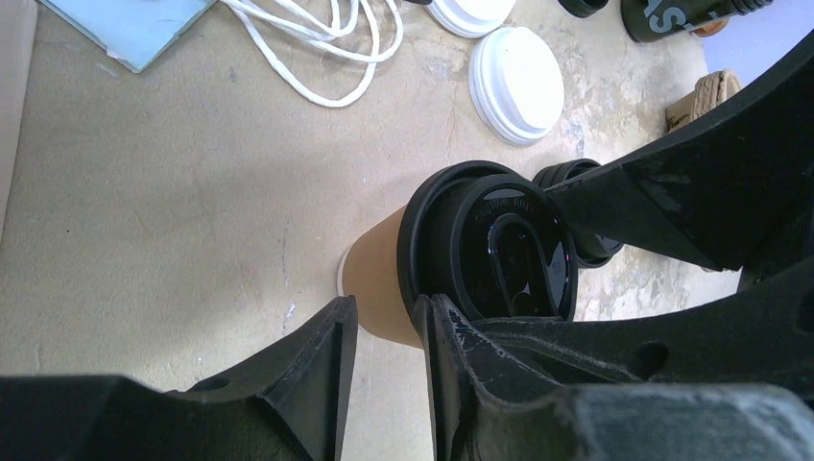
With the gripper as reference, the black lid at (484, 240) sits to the right.
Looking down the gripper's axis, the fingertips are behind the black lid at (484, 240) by 21 mm.
